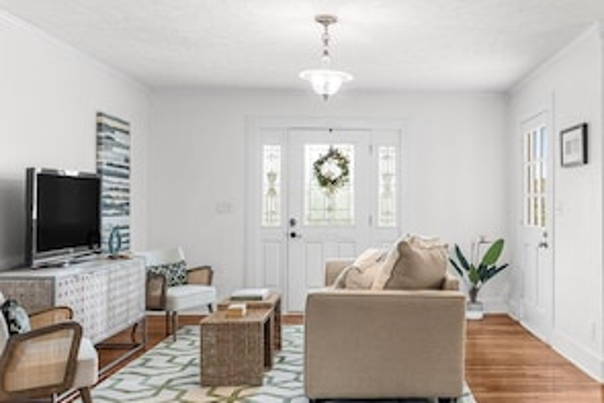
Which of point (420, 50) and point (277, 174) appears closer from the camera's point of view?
point (420, 50)

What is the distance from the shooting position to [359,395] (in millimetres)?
3622

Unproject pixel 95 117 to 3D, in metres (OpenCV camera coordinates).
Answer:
(-1.69, -0.70, 5.87)

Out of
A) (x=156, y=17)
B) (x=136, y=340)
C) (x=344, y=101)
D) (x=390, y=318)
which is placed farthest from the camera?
(x=344, y=101)

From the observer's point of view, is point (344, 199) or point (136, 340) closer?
point (136, 340)

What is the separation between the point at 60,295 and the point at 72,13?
70.0 inches

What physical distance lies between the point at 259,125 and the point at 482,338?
10.5ft

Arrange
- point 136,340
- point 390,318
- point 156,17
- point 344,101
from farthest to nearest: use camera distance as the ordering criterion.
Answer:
point 344,101, point 136,340, point 156,17, point 390,318

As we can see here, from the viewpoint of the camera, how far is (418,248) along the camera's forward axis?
3.70 m

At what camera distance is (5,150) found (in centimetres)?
459

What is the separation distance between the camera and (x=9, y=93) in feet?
15.1

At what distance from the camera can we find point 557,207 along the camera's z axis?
5.23 m

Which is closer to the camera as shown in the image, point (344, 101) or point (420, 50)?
point (420, 50)

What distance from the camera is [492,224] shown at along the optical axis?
275 inches

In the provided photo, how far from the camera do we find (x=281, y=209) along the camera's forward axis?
7170 millimetres

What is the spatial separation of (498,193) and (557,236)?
1.79 metres

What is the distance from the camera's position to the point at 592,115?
4426 mm

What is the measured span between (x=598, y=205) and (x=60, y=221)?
12.3ft

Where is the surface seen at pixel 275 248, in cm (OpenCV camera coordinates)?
(-25, 50, 716)

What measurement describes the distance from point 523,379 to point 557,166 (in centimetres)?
183

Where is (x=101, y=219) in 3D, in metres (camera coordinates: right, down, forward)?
(-1.61, 0.15, 5.74)

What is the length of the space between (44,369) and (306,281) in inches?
156

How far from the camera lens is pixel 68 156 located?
5.43 metres
